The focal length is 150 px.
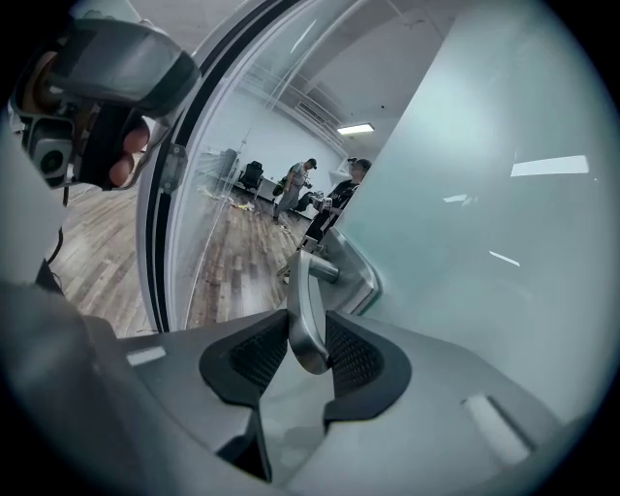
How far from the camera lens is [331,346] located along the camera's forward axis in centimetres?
8.9

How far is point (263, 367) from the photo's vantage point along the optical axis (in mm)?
72

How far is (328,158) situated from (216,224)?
12.416 feet

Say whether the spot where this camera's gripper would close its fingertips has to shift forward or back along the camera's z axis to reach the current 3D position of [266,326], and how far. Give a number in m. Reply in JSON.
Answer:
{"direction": "back", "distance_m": 0.030}

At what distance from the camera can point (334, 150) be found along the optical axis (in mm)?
4130

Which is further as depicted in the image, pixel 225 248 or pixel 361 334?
pixel 225 248

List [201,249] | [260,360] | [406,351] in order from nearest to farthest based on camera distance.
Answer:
[406,351] < [260,360] < [201,249]

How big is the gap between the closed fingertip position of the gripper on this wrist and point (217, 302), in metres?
1.292

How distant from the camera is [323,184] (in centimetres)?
442.1

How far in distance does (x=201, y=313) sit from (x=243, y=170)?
3947mm

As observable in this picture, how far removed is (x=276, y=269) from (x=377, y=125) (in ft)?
12.515

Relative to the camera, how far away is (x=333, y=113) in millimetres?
3255

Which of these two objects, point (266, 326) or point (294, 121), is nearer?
point (266, 326)

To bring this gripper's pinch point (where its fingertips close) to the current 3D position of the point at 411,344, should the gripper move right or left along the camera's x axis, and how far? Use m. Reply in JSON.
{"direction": "right", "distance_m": 0.055}

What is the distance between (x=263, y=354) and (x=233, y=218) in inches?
109.30

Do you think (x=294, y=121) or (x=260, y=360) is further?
(x=294, y=121)

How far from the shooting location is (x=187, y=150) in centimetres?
24.6

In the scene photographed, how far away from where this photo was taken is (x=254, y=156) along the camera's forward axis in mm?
3639

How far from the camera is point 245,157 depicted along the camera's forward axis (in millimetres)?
3575

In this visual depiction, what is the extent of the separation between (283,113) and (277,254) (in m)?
4.046

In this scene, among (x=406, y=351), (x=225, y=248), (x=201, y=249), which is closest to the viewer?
(x=406, y=351)

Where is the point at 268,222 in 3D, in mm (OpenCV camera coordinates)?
(-913, -417, 3103)

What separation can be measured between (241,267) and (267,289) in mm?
394

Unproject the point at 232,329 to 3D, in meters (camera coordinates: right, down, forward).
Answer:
(-0.041, 0.047, 0.065)

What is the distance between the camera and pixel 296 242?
2.885m

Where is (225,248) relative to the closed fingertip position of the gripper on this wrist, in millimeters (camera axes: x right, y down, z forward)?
(-1061, 37, 1565)

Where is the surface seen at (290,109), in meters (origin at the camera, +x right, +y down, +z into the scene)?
(-0.572, -3.693, 3.249)
